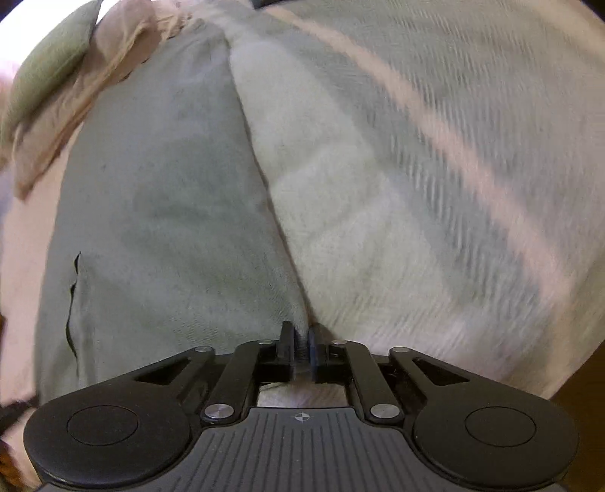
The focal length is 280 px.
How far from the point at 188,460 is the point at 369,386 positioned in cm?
5.0

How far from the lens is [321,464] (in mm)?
42

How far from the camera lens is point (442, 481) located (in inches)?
1.34

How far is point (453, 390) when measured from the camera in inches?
2.39

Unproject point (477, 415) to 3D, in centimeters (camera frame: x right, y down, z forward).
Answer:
(4.3, 3.6, 4.9)

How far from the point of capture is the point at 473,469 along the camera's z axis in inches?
1.32

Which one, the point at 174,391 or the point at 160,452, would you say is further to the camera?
the point at 174,391

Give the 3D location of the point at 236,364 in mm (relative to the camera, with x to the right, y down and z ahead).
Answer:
(-19, 32, 82)

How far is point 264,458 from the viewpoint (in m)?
0.043

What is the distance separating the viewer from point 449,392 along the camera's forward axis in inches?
2.36

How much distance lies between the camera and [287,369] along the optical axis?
9.4 cm

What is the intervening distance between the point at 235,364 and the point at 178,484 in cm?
4.9

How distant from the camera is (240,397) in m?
0.063

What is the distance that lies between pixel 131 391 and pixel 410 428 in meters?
0.071

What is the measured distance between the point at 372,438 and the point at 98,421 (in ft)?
0.202

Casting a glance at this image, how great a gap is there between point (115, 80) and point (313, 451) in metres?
0.843

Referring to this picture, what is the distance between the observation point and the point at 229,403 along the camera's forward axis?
0.060m

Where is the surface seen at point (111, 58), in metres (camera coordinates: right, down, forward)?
(-0.500, -0.549, 0.465)

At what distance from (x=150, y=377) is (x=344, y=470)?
63mm
